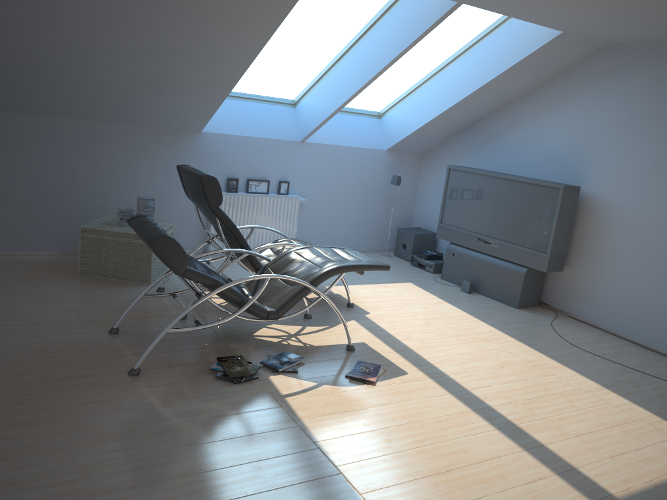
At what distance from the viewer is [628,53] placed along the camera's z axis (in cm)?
585

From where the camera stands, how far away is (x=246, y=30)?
501cm

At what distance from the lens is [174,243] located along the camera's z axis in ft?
12.5

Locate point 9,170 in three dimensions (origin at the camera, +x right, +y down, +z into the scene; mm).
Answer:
(-3369, -823, 6005)

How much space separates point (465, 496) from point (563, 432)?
1156 mm

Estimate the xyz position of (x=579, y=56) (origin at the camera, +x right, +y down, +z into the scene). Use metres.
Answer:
(2.67, -2.10, 6.27)

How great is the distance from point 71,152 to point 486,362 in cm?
479

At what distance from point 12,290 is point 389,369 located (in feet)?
11.2

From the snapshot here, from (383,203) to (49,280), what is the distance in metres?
4.65

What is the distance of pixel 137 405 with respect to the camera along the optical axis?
3.49 metres

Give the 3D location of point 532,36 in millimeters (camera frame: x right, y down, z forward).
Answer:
(2081, -2230, 6039)

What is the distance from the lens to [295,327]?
16.8 feet

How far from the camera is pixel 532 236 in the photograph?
639 cm

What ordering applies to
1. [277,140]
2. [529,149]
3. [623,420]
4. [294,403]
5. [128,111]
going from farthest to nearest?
[277,140] > [529,149] > [128,111] > [623,420] > [294,403]

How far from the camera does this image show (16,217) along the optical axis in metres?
6.14

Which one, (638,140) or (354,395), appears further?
(638,140)

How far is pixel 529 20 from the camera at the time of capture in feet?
17.7

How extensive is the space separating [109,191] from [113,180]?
0.42 ft

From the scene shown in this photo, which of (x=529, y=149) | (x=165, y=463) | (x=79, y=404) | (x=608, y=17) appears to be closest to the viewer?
(x=165, y=463)

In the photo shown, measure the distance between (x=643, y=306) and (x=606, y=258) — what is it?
2.03 ft

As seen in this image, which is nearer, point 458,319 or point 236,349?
point 236,349

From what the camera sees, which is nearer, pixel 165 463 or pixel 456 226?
pixel 165 463

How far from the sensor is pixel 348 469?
3.10 metres
